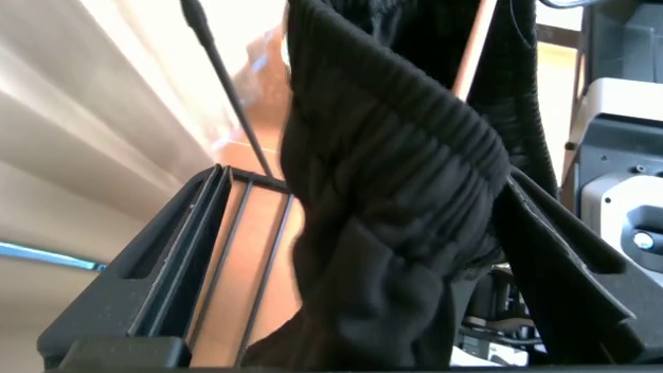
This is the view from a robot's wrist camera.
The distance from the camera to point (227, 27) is 110.3 cm.
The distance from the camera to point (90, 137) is 68.8 cm.
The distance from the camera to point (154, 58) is 90.5 cm.
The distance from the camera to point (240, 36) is 123.0 cm.
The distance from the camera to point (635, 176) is 39.6 cm.
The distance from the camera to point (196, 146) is 109.6 cm.
